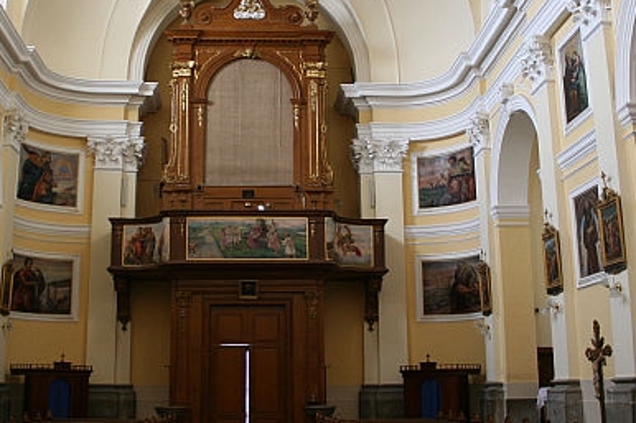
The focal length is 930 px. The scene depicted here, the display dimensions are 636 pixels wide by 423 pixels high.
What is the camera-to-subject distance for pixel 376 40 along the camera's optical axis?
1967 centimetres

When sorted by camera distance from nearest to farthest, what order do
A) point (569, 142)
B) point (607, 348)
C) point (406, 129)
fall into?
point (607, 348), point (569, 142), point (406, 129)

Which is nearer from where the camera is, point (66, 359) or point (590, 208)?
point (590, 208)

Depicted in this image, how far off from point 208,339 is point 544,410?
6801 mm

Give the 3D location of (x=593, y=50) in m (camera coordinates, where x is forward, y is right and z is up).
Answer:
(11.50, 3.41, 2.00)

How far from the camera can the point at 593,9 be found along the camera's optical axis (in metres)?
11.5

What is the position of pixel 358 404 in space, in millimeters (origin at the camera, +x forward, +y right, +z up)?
(18524, 793, -3807)

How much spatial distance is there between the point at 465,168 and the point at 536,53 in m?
5.17

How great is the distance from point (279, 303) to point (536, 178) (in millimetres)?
5828

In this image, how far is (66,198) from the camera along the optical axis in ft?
60.3

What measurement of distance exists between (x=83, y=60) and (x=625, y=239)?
12.1 m

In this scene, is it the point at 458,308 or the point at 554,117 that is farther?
the point at 458,308

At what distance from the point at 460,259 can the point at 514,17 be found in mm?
5459

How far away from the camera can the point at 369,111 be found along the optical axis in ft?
63.8

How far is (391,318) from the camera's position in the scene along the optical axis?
1854cm

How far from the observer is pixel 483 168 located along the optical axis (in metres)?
17.4

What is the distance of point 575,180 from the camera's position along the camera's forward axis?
12.6 m

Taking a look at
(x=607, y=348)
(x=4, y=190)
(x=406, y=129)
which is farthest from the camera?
(x=406, y=129)

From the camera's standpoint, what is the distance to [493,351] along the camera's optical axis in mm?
16865

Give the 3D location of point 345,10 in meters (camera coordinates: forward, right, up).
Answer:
(20.29, 0.60, 4.43)

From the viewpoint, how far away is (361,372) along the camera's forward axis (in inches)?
733

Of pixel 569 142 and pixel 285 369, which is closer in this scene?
pixel 569 142

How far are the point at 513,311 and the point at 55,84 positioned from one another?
9.83m
